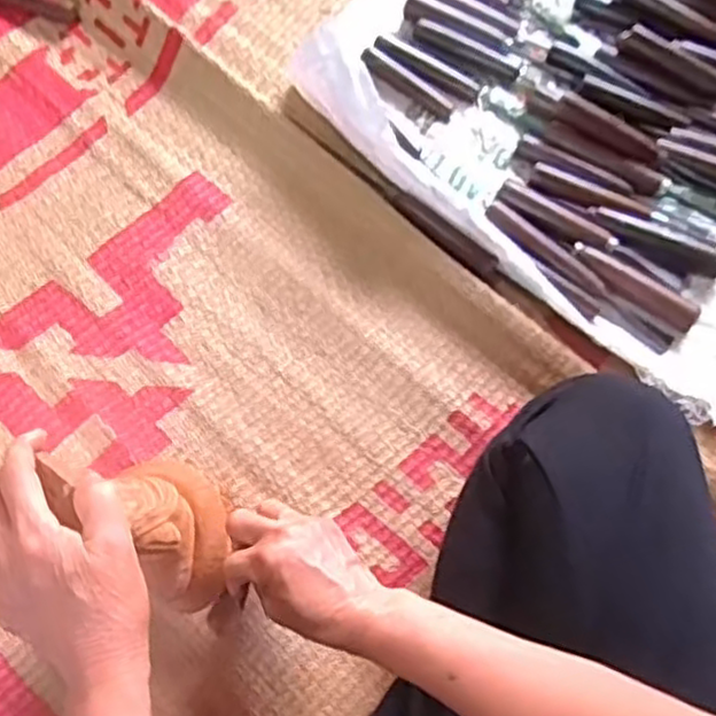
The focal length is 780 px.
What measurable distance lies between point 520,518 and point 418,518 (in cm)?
12.2

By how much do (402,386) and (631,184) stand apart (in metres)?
0.277

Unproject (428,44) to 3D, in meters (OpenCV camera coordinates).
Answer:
(0.058, -0.290, 0.791)

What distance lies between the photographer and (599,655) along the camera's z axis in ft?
1.506

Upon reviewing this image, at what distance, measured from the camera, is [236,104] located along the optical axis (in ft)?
2.413

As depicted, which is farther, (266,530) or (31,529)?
(266,530)

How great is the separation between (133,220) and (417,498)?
353 millimetres

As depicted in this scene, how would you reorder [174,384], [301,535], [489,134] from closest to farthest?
1. [301,535]
2. [174,384]
3. [489,134]

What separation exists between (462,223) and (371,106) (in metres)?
0.123

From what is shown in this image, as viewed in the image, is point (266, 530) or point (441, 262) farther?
point (441, 262)

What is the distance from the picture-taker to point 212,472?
0.621 m

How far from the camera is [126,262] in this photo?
0.686m

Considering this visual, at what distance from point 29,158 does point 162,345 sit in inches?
9.11

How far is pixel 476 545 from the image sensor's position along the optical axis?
532 millimetres

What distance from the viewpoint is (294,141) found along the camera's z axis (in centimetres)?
72.7

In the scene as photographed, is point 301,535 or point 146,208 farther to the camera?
point 146,208

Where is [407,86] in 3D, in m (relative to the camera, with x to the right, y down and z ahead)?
(0.039, -0.246, 0.769)

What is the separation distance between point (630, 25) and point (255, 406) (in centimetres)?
48.7

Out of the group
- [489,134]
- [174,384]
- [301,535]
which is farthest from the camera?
[489,134]

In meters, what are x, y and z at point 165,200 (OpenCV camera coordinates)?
(-0.179, -0.141, 0.711)

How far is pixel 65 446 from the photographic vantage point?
0.611m

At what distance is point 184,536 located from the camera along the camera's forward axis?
20.30 inches

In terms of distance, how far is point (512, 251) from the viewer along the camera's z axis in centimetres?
68.1
